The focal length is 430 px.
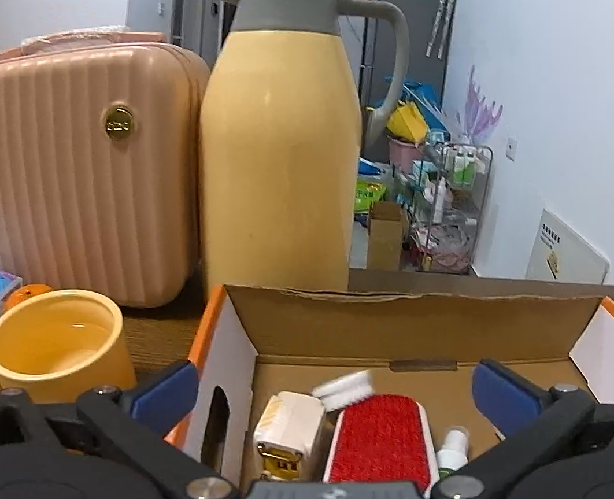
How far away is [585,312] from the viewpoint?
1.052ft

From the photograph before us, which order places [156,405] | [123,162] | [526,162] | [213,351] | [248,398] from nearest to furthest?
1. [156,405]
2. [213,351]
3. [248,398]
4. [123,162]
5. [526,162]

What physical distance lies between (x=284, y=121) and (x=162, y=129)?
93 mm

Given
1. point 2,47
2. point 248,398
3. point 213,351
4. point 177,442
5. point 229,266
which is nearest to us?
point 177,442

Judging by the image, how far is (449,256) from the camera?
6.725 ft

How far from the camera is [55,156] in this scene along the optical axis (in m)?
0.310

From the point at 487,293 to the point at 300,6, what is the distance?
0.347 meters

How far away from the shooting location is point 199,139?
0.336 metres

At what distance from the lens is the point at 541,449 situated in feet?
0.216

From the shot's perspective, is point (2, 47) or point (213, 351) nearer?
point (213, 351)

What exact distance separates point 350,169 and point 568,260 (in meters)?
1.108

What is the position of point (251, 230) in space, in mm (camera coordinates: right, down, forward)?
(-45, -15, 343)

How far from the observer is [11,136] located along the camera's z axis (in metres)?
0.300

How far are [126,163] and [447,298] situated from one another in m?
0.269

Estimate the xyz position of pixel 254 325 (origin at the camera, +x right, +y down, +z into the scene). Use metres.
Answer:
(-0.040, 0.058, 0.323)

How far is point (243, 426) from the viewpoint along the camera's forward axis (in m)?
0.262

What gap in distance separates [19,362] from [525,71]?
6.039 ft

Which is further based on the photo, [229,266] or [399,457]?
[229,266]

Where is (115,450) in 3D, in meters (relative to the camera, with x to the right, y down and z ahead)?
(-0.037, 0.038, 0.071)

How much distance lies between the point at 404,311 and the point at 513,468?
0.261 m

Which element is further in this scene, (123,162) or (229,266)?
(229,266)

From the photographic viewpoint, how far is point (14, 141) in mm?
303

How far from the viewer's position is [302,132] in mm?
316
